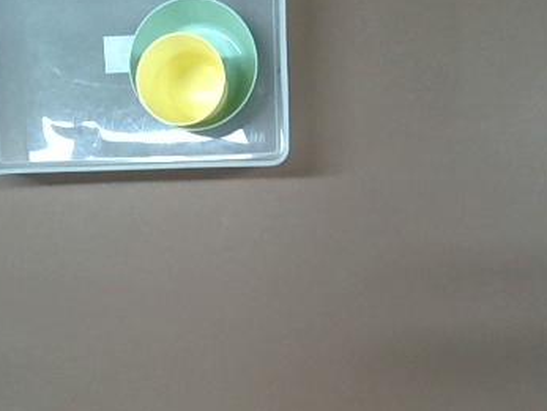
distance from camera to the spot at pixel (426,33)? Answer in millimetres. 600 millimetres
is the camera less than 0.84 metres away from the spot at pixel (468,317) yes
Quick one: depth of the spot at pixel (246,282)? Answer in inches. 24.3 inches
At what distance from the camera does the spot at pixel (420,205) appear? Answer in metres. 0.603 metres
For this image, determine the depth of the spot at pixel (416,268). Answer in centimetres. 60.4 centimetres
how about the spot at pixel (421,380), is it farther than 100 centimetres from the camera no
